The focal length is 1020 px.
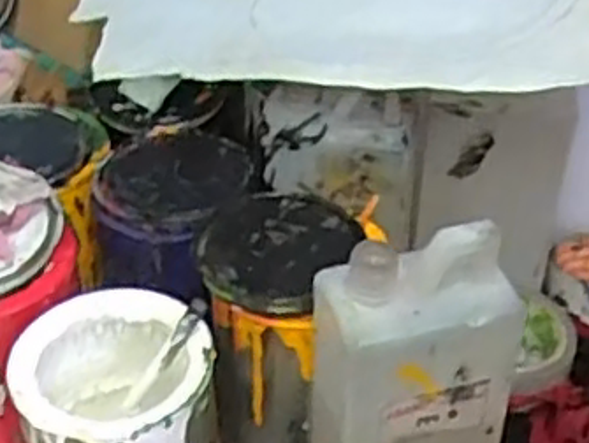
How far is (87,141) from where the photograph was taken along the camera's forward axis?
2.273 ft

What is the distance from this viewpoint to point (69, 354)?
60.2 centimetres

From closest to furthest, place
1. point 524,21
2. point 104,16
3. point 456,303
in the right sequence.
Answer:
1. point 456,303
2. point 524,21
3. point 104,16

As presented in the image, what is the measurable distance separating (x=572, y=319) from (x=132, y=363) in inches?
12.67

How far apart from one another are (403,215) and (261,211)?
0.087 m

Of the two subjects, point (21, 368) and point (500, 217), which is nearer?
point (21, 368)

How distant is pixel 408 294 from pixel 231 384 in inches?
6.72

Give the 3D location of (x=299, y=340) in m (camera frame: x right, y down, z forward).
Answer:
(0.003, 0.067, 0.573)

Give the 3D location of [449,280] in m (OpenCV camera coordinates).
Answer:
(0.077, 0.029, 0.511)

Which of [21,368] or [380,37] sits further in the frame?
[380,37]

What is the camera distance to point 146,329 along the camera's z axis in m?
0.584

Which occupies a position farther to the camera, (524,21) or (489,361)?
(524,21)

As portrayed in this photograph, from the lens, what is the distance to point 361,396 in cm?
50.8

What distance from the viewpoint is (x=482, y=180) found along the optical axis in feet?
2.274

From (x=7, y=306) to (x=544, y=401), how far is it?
340mm

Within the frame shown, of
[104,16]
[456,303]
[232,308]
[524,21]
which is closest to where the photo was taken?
[456,303]

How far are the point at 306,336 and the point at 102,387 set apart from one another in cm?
14.0

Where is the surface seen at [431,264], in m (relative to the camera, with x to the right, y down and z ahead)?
(0.067, 0.021, 0.503)

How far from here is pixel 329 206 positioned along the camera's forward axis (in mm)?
631

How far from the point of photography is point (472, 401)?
0.536 meters

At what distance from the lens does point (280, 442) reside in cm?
64.3

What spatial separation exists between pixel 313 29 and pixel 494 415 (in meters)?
0.264

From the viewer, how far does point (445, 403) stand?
1.745ft
